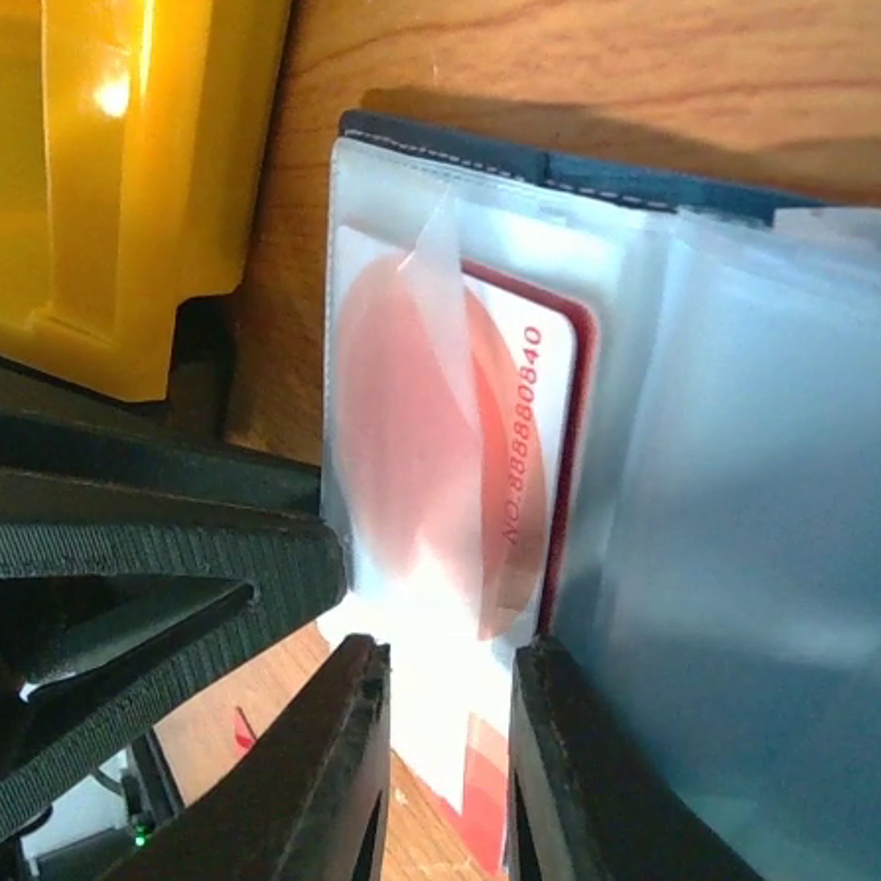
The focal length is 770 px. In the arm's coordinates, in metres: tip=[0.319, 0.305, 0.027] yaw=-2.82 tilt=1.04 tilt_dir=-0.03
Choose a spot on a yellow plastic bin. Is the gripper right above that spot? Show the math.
Yellow plastic bin: pixel (64, 93)
Spot straight below the gripper: (498, 654)
Offset right in the picture ≈ -0.075 m
Offset up in the picture ≈ 0.079 m
Picture right, in the arm's axes = (cos(yaw), sin(yaw)) = (cos(-2.82), sin(-2.82)) = (-0.949, -0.316)
Picture up, in the arm's axes = (-sin(yaw), cos(yaw)) = (0.316, -0.949)
Move = offset right * picture right + offset up * picture up = -0.075 * (-0.949, -0.316) + 0.079 * (0.316, -0.949) = (0.096, -0.051) m
Goal = tip + move = (0.319, 0.305) + (0.096, -0.051) = (0.415, 0.254) m
Distance to move = sqrt(0.096^2 + (-0.051)^2) = 0.109 m
Lined up (within 0.02 m)? 0.109 >= 0.02, so no
